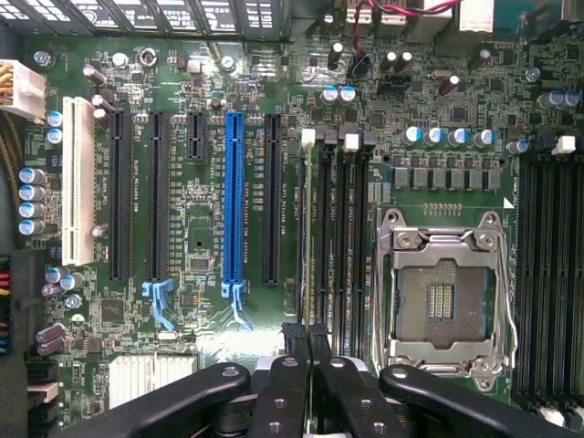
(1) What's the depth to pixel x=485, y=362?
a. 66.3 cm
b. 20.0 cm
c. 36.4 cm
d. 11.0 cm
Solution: b. 20.0 cm
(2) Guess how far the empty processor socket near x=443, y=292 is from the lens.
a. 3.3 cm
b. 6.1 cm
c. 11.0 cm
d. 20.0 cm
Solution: d. 20.0 cm
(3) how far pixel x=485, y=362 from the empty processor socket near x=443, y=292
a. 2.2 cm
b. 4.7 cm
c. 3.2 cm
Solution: b. 4.7 cm
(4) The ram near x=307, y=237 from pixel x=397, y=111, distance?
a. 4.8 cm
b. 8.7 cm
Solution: b. 8.7 cm
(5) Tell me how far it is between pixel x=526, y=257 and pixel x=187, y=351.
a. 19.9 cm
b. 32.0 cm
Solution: a. 19.9 cm
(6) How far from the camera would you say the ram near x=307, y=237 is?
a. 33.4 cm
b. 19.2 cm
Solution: b. 19.2 cm
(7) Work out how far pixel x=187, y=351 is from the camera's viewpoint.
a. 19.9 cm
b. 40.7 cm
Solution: a. 19.9 cm
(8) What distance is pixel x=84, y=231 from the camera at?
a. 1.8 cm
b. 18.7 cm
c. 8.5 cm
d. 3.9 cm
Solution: b. 18.7 cm
